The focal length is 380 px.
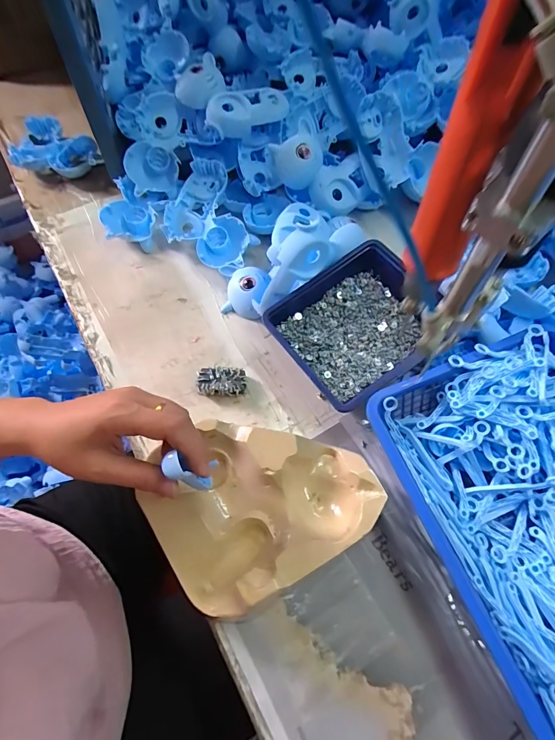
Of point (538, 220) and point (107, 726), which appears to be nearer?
point (538, 220)

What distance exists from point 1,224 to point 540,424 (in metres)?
1.306

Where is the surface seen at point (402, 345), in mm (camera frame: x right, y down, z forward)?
(137, -27, 414)

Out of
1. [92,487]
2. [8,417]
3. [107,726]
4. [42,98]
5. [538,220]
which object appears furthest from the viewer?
[42,98]

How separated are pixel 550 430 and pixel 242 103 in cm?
54.7

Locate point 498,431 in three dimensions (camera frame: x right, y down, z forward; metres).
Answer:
(0.203, 0.056, 0.346)

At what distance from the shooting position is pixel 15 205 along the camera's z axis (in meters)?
1.016

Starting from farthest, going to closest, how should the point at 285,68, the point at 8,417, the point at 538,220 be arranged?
the point at 285,68
the point at 8,417
the point at 538,220

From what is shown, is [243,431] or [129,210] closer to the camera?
[243,431]

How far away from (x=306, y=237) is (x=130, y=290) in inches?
9.77

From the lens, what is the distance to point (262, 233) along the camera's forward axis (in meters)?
0.523

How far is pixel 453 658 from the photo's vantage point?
1.015ft

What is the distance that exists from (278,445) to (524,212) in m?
0.253

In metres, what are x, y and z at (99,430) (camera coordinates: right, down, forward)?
(-0.124, 0.042, 0.263)

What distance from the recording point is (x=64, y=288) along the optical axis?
1.640 feet

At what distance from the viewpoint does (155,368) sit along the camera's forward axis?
44.0 centimetres

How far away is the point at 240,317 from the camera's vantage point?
47.4 centimetres

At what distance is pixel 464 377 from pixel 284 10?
26.49 inches

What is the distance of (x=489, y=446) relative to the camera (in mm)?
358

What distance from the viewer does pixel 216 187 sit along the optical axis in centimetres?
52.7

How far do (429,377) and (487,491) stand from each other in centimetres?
11.8

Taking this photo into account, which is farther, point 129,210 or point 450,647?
point 129,210

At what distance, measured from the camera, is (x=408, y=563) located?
1.142ft
